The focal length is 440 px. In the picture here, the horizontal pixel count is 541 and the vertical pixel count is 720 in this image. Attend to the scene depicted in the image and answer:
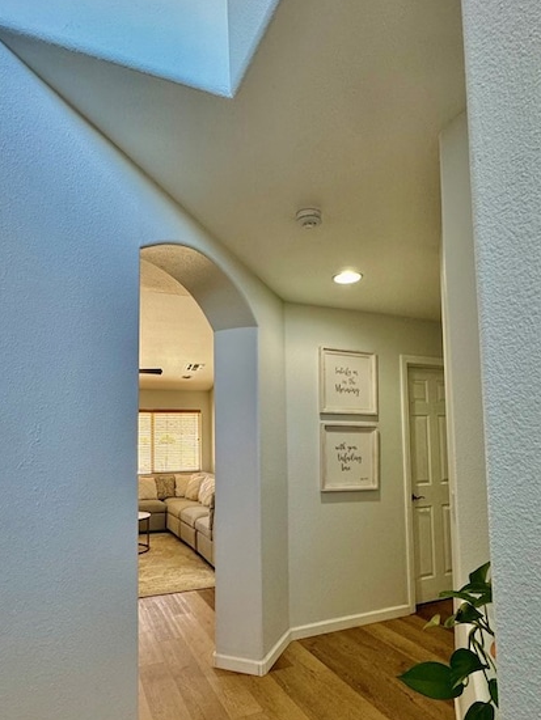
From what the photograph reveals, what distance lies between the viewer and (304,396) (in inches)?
120

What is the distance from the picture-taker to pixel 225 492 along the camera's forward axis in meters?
2.55

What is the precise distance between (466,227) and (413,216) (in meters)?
0.78

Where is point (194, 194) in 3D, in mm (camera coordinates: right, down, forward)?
(-300, -631, 1838)

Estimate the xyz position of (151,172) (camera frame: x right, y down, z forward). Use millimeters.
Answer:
(-430, -656, 1691)

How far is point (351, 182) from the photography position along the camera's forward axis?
1.76 metres

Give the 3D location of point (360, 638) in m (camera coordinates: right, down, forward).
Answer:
(0.60, 1.85, 2.70)

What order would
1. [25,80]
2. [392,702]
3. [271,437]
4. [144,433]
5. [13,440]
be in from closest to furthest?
[13,440] < [25,80] < [392,702] < [271,437] < [144,433]

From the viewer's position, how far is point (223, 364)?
105 inches

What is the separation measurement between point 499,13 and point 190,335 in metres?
4.37

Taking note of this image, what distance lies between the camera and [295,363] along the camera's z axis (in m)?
3.05

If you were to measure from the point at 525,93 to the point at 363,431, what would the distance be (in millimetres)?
2888

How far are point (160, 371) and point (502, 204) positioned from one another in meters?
6.07

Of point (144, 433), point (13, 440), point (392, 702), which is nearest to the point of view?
point (13, 440)

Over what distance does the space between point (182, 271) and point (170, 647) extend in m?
2.31

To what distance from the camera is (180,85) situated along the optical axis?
1.31 metres

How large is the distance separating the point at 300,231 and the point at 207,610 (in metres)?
2.89

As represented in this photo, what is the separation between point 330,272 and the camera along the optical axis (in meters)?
2.62

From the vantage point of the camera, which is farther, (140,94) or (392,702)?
(392,702)

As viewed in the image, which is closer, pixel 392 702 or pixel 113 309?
pixel 113 309

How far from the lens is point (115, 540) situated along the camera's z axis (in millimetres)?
1301

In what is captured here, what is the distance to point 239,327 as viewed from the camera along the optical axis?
8.63ft

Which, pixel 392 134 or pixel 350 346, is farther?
pixel 350 346
